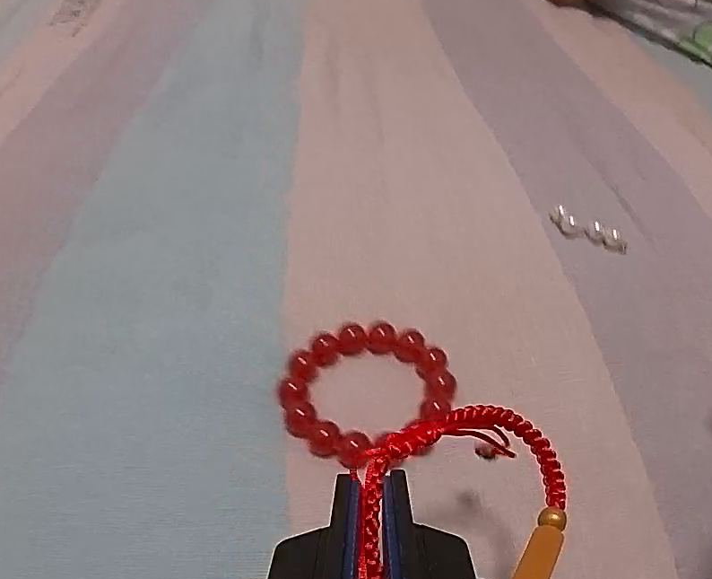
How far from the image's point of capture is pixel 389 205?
0.34 metres

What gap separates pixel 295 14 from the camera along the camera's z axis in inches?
24.65

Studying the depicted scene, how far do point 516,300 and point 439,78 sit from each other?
0.30m

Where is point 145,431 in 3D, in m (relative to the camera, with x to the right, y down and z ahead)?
(-0.091, 0.059, 0.220)

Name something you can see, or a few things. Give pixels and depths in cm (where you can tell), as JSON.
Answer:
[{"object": "striped bedsheet", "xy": [191, 222], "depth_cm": 32.6}, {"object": "red bead bracelet", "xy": [368, 390]}, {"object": "amber tube bead", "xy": [537, 564], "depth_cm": 11.8}, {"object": "red cord bracelet", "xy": [555, 477]}]

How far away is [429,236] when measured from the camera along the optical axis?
31.0cm

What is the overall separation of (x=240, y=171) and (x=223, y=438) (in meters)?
0.21

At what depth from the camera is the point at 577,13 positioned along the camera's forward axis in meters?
0.69

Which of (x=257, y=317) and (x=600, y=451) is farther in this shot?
(x=257, y=317)

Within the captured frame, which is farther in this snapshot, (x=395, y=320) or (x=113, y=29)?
(x=113, y=29)

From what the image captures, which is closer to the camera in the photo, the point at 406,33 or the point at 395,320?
the point at 395,320

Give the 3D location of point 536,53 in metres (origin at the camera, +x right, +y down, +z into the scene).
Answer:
(0.198, -0.270, 0.558)

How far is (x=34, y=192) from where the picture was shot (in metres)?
0.37

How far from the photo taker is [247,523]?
7.54 inches

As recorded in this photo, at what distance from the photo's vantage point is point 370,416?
0.23 meters

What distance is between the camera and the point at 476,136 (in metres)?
0.41

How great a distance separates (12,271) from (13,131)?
0.25 m

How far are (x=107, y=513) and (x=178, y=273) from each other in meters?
0.14
